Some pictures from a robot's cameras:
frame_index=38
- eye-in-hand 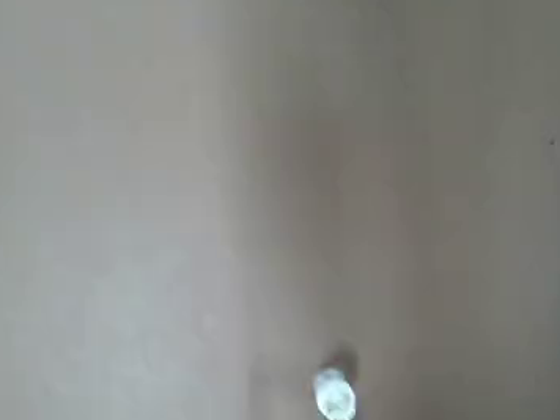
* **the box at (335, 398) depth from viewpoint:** 50 centimeters.
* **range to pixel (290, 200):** 54 centimeters.
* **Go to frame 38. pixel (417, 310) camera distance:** 55 centimeters.
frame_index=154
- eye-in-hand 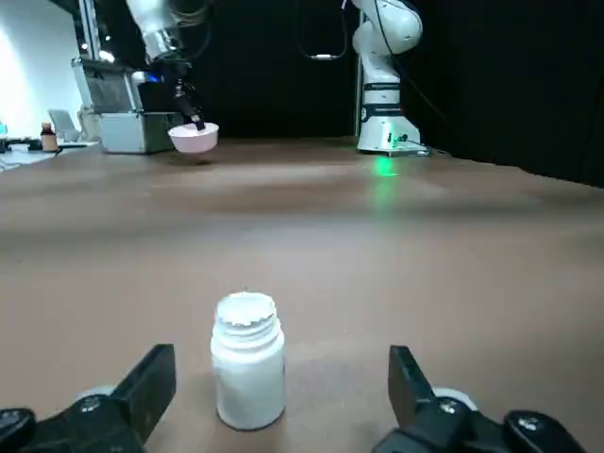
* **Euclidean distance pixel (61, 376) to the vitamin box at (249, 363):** 12 centimeters.
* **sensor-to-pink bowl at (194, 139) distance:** 85 centimeters.
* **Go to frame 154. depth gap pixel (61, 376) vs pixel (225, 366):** 4 centimeters.
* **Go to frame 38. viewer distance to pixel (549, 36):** 54 centimeters.
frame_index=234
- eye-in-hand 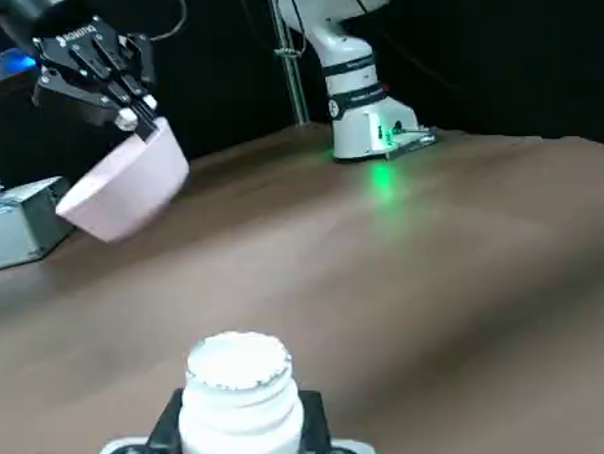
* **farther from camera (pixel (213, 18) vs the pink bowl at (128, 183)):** Pixel (213, 18).
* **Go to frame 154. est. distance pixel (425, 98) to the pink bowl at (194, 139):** 71 centimeters.
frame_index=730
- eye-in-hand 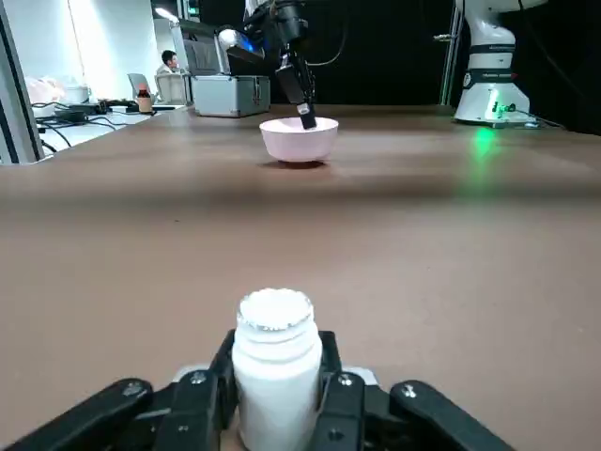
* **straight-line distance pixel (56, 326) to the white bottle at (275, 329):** 16 centimeters.
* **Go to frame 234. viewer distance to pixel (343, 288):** 58 centimeters.
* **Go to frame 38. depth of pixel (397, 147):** 54 centimeters.
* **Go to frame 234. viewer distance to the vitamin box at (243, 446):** 12 centimeters.
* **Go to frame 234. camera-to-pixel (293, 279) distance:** 63 centimeters.
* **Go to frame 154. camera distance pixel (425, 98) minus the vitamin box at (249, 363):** 97 centimeters.
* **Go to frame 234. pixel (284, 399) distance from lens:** 12 centimeters.
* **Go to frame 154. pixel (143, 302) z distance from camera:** 27 centimeters.
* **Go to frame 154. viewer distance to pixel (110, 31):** 145 centimeters.
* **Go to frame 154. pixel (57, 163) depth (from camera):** 93 centimeters.
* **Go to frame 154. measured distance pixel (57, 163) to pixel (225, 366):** 101 centimeters.
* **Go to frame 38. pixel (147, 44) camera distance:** 52 centimeters.
